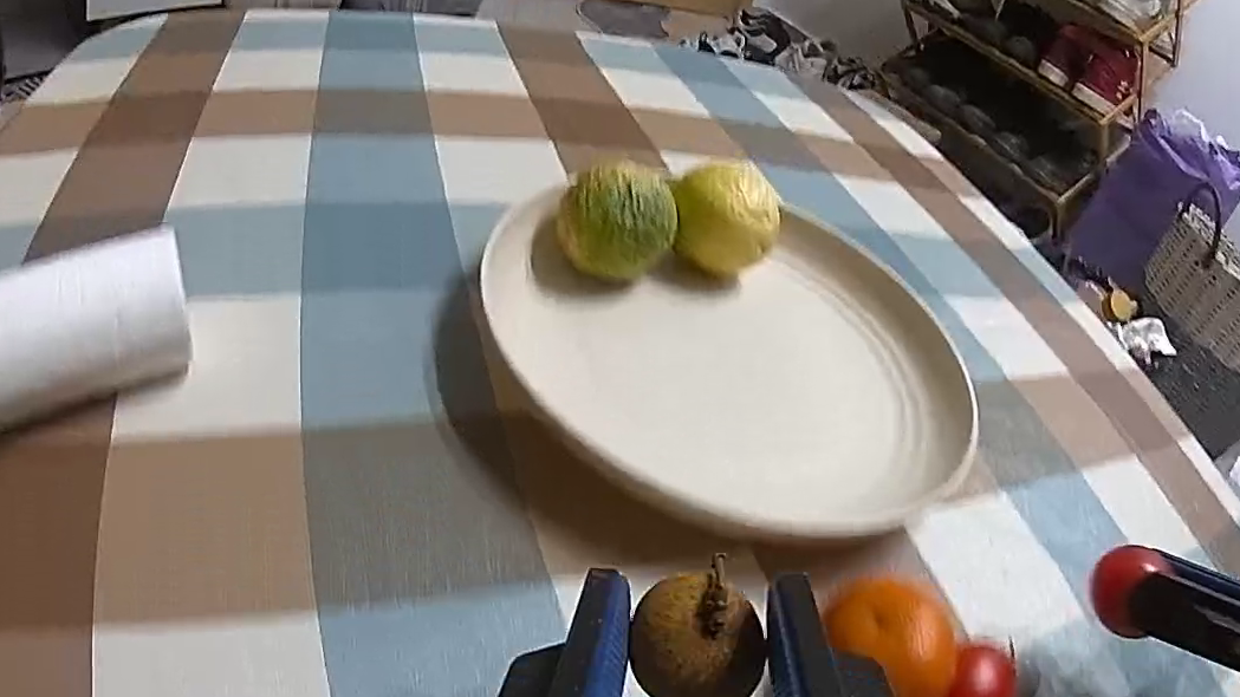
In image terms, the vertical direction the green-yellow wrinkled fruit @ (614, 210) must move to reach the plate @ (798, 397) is down.
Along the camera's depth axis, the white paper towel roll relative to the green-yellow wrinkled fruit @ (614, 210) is closer.
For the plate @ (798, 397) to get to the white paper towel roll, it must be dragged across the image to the left.
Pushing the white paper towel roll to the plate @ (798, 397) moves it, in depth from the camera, farther
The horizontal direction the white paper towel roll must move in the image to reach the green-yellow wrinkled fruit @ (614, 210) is right.
